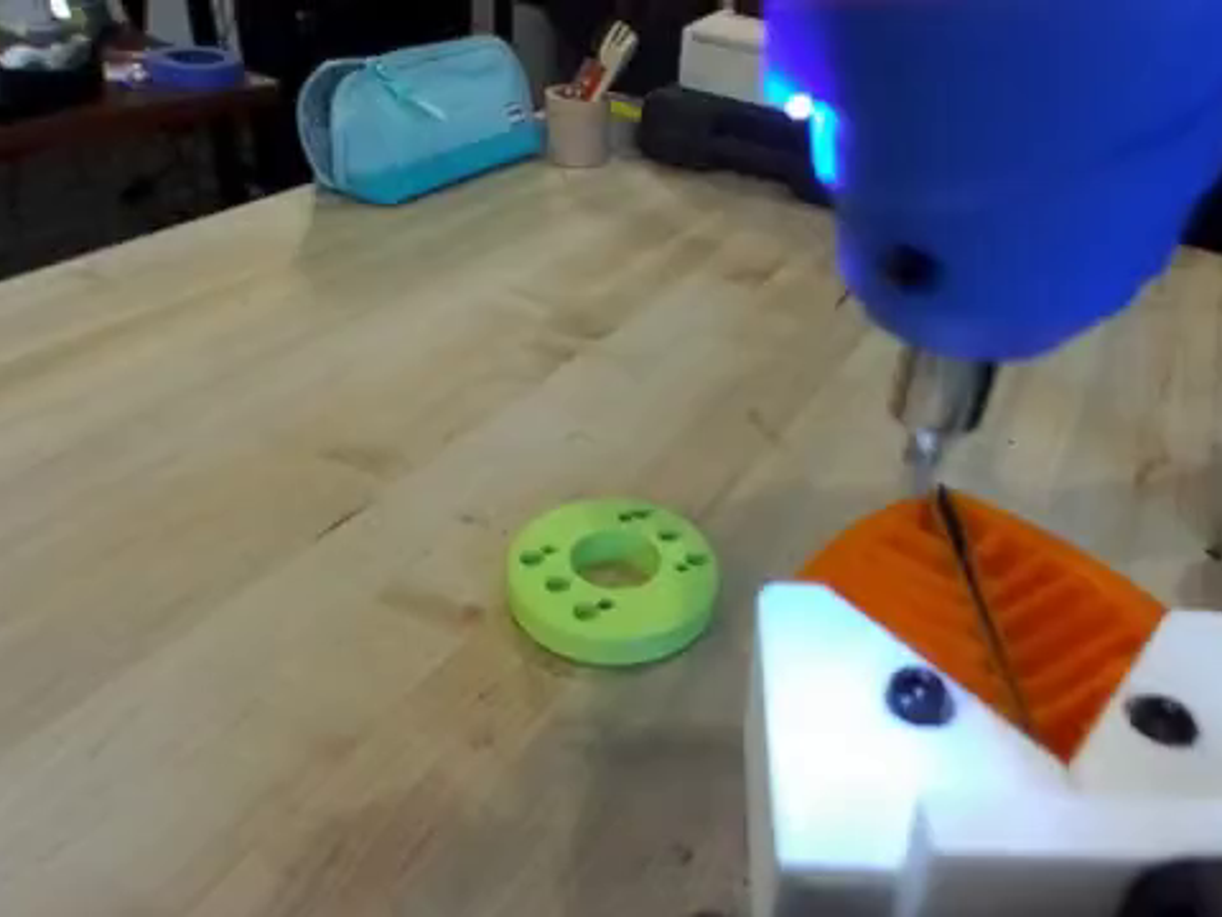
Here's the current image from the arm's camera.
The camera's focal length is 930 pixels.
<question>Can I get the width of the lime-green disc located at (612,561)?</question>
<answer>8.7 cm</answer>
